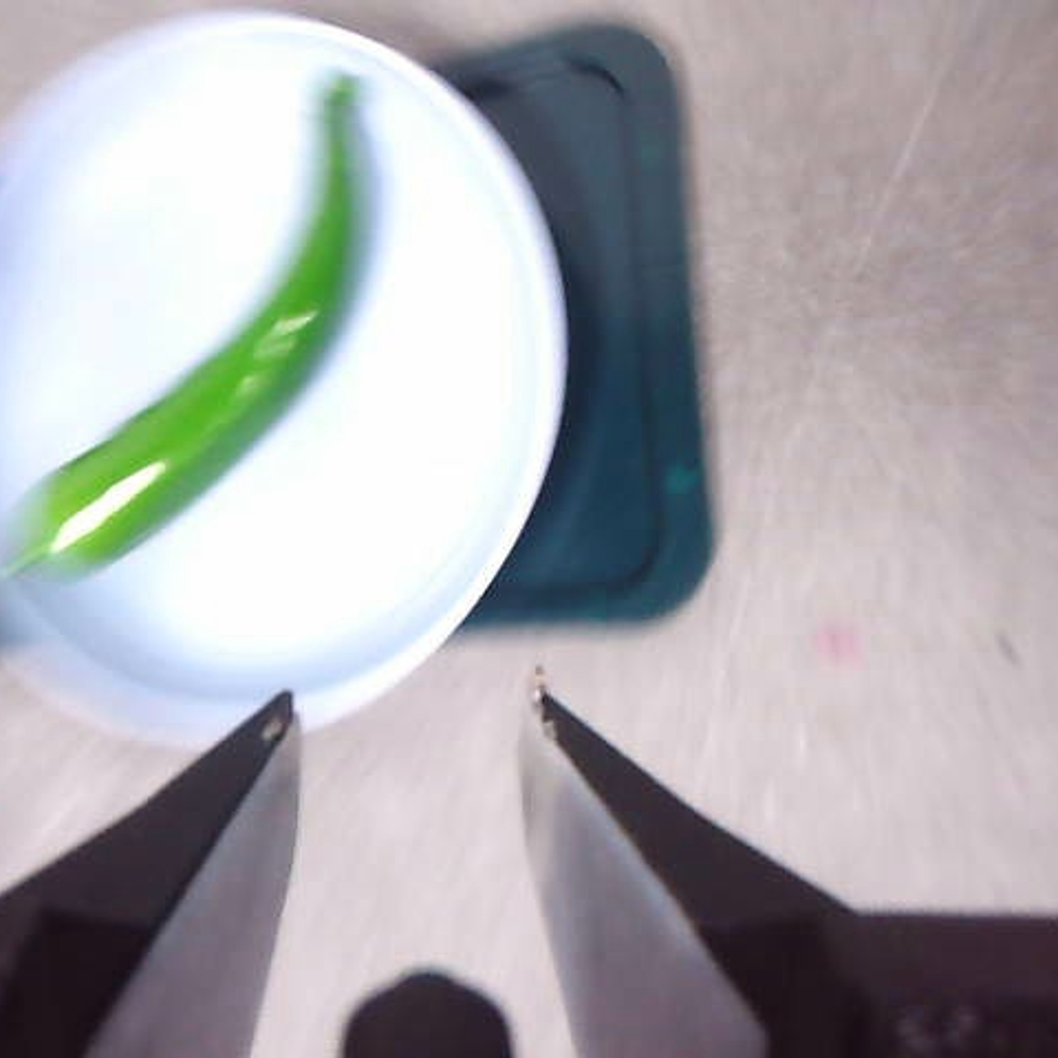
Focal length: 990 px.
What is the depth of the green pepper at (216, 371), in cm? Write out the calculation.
Real span ≈ 13.8 cm
Endpoints: (68, 575), (362, 173)
Span in the image = √((362 − 68)² + (575 − 173)²) = 498 px
Depth = focal length × real span ÷ span in the image = 990 × 13.8 ÷ 498 = 27.4 cm
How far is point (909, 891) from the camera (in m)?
0.23
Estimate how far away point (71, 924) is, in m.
0.06
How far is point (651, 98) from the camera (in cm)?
25.0
